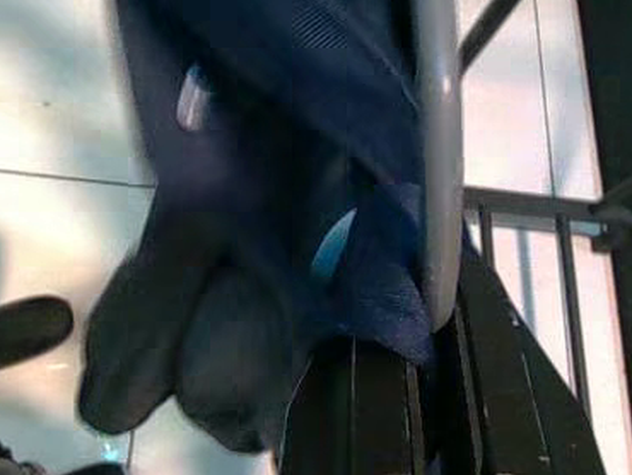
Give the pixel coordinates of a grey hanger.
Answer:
[436,115]

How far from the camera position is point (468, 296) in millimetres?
82

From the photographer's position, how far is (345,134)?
9.4 cm

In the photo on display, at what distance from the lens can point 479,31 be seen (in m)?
0.494

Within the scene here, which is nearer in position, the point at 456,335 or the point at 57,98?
the point at 456,335

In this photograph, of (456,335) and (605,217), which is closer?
(456,335)

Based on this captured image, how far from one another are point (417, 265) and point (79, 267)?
776mm

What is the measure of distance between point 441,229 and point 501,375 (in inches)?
0.66

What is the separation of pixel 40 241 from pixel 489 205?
518 millimetres

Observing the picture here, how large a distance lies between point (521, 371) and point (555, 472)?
0.011m

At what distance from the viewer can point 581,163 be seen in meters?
0.935

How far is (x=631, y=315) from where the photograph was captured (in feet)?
2.835

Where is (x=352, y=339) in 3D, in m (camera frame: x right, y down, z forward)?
(0.004, 0.011, 0.077)

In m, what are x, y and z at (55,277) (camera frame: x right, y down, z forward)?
(-0.292, 0.044, 0.794)

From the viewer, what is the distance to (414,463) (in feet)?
0.222

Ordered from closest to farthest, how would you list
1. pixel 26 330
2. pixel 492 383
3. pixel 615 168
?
pixel 492 383
pixel 26 330
pixel 615 168

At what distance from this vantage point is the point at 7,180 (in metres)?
0.817

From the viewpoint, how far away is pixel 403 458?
6.8cm
